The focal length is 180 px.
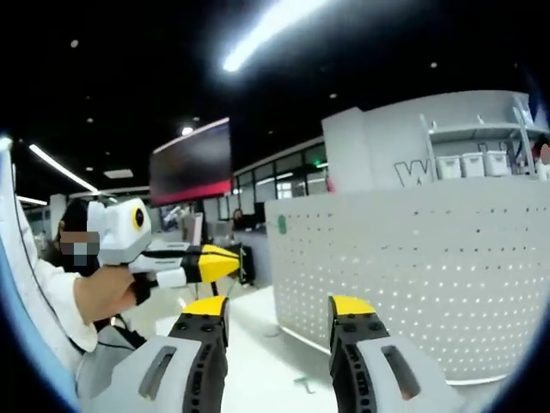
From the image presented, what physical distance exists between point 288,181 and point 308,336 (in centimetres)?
421.0

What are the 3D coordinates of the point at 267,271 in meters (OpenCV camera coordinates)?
(-0.153, 0.838, 2.530)

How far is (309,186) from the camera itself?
402.9 centimetres

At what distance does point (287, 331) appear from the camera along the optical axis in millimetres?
446

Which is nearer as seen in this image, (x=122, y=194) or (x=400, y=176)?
(x=400, y=176)

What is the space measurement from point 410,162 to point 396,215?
259.9 centimetres

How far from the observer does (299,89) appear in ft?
6.856

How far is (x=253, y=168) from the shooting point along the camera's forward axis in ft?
17.012

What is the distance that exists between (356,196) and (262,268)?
8.177ft

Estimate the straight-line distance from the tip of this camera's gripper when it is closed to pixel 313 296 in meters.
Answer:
0.277

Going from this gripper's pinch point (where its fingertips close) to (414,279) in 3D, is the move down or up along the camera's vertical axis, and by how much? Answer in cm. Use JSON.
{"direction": "down", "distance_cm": 4.4}

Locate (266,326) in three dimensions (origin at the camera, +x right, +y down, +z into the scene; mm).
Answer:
(-35, 346, 480)

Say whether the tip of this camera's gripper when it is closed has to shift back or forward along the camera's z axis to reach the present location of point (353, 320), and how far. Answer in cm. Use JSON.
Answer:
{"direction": "back", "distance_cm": 5.8}

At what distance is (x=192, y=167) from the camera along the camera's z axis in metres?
0.764

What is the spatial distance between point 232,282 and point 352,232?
277.4 centimetres

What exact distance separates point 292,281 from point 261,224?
8.918 feet

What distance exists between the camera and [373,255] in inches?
10.23

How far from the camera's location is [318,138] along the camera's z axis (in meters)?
3.565

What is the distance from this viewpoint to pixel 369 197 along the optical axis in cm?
25.8

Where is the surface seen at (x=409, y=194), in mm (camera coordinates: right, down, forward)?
(185, -26, 208)

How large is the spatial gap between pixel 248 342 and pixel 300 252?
0.299m

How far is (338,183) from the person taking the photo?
9.252 ft

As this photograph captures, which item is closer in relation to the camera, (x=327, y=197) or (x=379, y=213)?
(x=379, y=213)

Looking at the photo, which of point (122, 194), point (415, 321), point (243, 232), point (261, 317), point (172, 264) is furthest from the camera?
point (122, 194)

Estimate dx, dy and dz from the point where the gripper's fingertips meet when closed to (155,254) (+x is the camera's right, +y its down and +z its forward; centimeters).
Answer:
(-16.8, -0.3, 6.2)

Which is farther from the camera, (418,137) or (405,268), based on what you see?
(418,137)

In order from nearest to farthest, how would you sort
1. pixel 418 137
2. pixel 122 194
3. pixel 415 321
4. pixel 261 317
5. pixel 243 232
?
pixel 415 321 → pixel 261 317 → pixel 418 137 → pixel 243 232 → pixel 122 194
